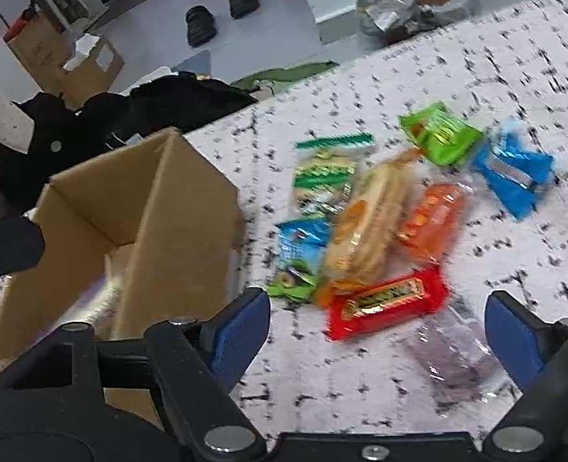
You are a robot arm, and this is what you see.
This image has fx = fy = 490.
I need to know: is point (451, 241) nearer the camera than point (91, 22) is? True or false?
True

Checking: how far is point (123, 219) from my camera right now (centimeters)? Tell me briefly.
Somewhere near 41.9 cm.

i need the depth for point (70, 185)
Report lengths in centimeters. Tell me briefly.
The depth is 39.5 cm.

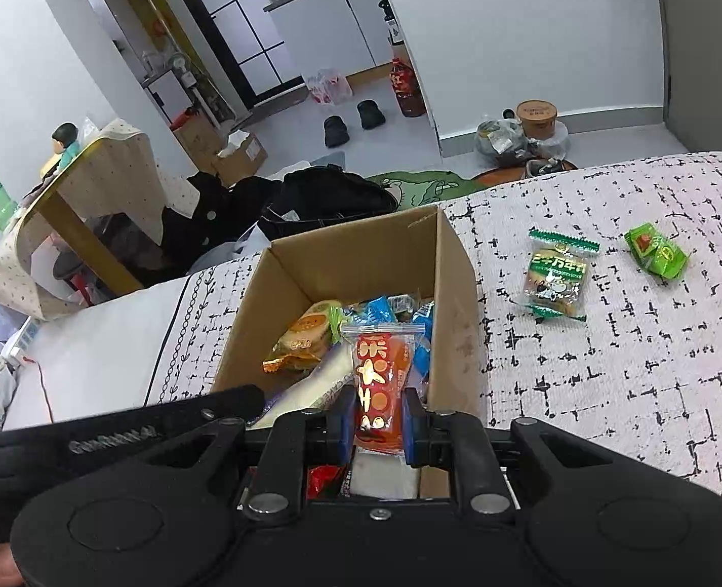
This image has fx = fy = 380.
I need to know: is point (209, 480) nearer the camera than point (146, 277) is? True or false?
True

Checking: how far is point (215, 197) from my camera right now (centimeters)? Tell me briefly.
Somewhere near 136.0 cm.

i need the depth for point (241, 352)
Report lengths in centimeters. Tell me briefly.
The depth is 26.9 cm.

